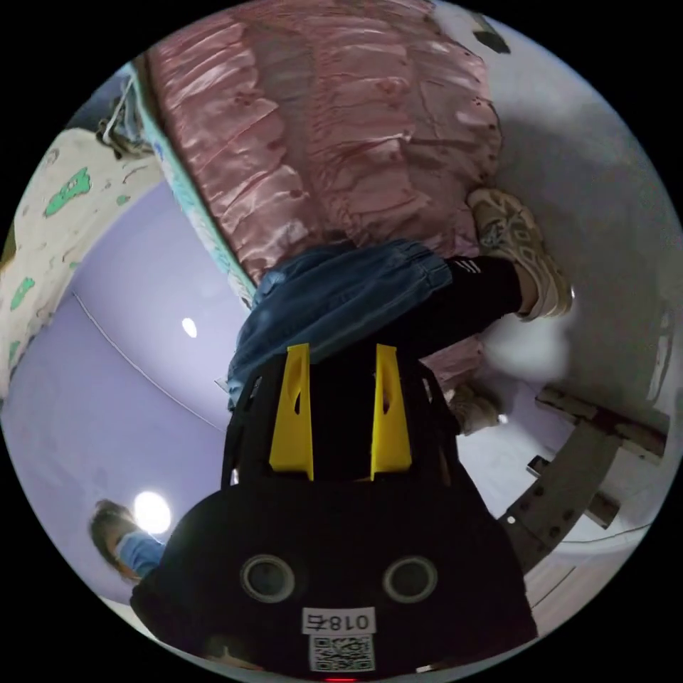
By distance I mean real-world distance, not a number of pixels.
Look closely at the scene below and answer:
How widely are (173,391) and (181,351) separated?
0.77 metres

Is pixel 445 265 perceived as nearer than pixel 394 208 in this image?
Yes

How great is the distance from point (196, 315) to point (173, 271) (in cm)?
52.6

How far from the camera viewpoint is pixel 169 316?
1.62 metres

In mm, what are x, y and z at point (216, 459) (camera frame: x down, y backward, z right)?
(1707, -2456, -1967)

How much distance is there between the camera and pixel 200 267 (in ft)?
4.94

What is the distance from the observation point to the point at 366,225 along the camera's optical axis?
0.855 feet

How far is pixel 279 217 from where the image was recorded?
8.56 inches

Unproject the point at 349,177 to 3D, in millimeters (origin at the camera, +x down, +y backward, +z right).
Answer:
(-237, -219, 7)

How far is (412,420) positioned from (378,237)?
282 mm

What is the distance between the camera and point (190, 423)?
2.34 metres

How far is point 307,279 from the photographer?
0.21 m

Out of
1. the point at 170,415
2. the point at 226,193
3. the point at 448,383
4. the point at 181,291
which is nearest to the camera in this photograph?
the point at 226,193

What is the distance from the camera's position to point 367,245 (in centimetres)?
28.0

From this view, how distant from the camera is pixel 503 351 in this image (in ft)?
1.48

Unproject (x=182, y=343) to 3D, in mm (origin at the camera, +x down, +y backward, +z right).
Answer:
(-63, -1857, -1844)

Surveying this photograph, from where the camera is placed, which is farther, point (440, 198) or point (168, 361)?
point (168, 361)

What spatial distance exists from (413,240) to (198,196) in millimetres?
325

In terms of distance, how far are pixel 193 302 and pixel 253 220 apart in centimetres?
204.0

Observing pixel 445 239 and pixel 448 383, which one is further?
pixel 448 383

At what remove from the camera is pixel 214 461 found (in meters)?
2.40

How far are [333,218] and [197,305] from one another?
209.4 cm

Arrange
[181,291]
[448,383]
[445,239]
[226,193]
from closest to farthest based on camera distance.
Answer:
1. [226,193]
2. [445,239]
3. [448,383]
4. [181,291]
